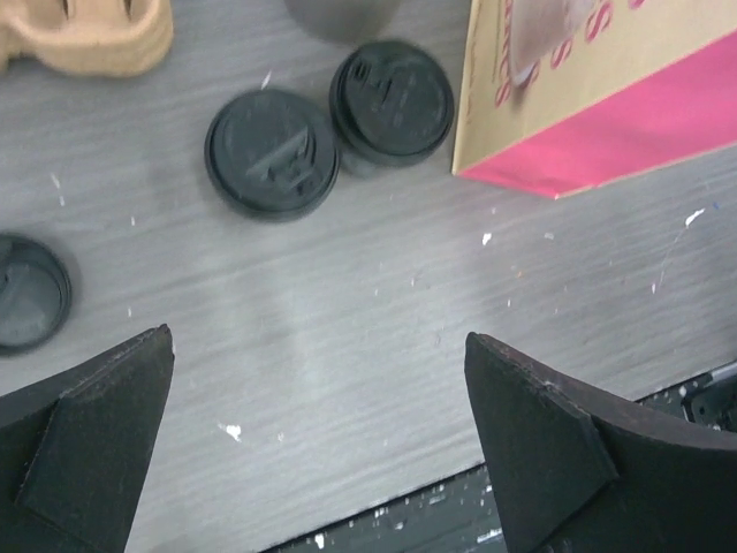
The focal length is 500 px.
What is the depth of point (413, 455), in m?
0.44
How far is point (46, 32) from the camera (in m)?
0.32
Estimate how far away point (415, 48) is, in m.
0.34
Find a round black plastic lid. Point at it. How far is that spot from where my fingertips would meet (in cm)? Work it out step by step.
Where the fingertips would meet: pixel (317, 339), depth ≈ 14.9 cm
Round black plastic lid: pixel (1, 285), depth ≈ 37.4 cm
Forward = object depth - fingertip depth = 37.4 - 14.9 = 22.5 cm
Right of the fingertips ≈ -24.3 cm
Down from the fingertips ≈ -1.4 cm
Distance = √(forward² + right² + down²) = √(22.5² + (-24.3)² + (-1.4)²) = 33.1 cm
